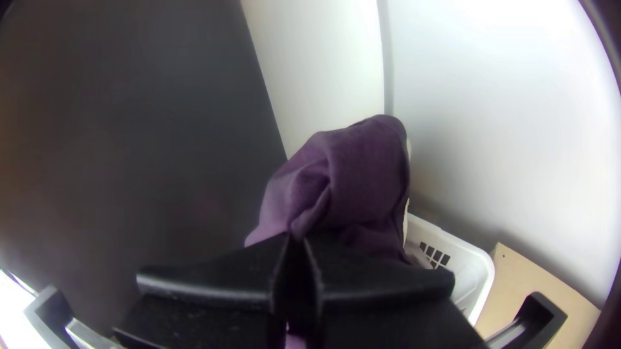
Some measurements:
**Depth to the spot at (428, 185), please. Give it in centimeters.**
56.4 cm.

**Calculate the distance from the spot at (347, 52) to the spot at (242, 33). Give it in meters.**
0.471 m.

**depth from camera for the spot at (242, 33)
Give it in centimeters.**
73.8 cm.

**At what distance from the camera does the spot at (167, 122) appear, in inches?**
27.2 in.

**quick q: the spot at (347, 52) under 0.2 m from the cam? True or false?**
False.

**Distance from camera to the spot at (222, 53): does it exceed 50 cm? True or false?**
True.

